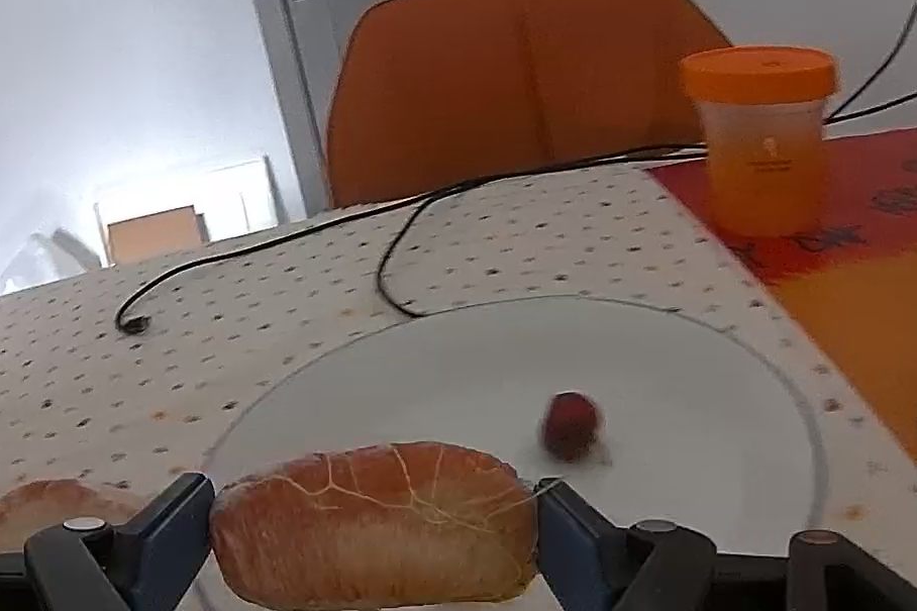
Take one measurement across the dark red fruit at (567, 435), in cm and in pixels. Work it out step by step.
Actual size ~ 2.5 cm
Edges: (560, 459), (582, 394)
Size in the image = sqrt((582 - 560)**2 + (459 - 394)**2) = 69 px
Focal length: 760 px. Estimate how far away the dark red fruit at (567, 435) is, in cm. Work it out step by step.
Depth = focal length * actual size / size in the image = 760 * 2.5 / 69 = 27.5 cm
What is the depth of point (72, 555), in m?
0.084
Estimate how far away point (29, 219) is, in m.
1.868
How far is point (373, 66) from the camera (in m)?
0.779
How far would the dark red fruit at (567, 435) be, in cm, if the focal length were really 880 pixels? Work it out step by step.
Depth = focal length * actual size / size in the image = 880 * 2.5 / 69 = 31.9 cm
